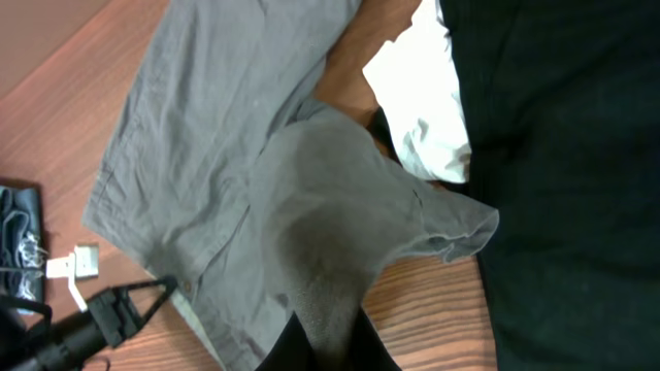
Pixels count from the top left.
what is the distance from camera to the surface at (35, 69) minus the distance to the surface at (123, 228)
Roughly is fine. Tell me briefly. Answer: 110 millimeters behind.
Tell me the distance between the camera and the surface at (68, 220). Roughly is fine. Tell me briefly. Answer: Looks like 567 millimeters.
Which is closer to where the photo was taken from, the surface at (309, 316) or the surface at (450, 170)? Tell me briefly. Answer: The surface at (309, 316) sits closer.
